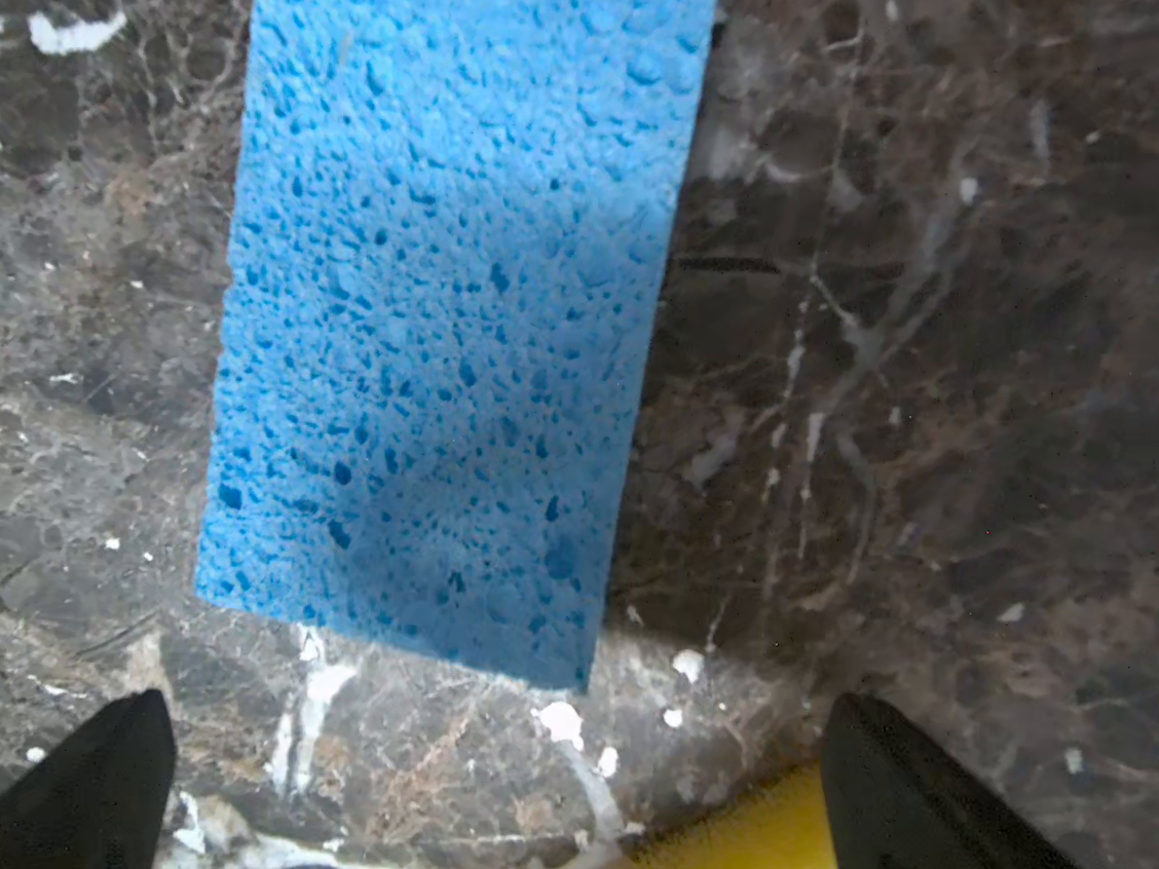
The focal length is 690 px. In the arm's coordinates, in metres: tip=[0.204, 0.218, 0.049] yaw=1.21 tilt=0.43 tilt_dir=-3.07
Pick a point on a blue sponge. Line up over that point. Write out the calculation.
Blue sponge: pixel (475, 70)
Going straight down, the gripper lands at: (514, 631)
Error right in the picture ≈ -0.006 m
Error up in the picture ≈ 0.091 m
Picture right, in the arm's axes = (cos(yaw), sin(yaw)) = (cos(1.21), sin(1.21)) = (0.353, 0.936)
Picture up, in the arm's axes = (-sin(yaw), cos(yaw)) = (-0.936, 0.353)
Move = error right * picture right + error up * picture up = -0.006 * (0.353, 0.936) + 0.091 * (-0.936, 0.353) = (-0.087, 0.027) m
Goal = tip + move = (0.204, 0.218) + (-0.087, 0.027) = (0.117, 0.245) m
Length of the move = sqrt((-0.087)^2 + 0.027^2) = 0.091 m
Lined up before the move (within 0.02 m)? 0.091 >= 0.02, so no
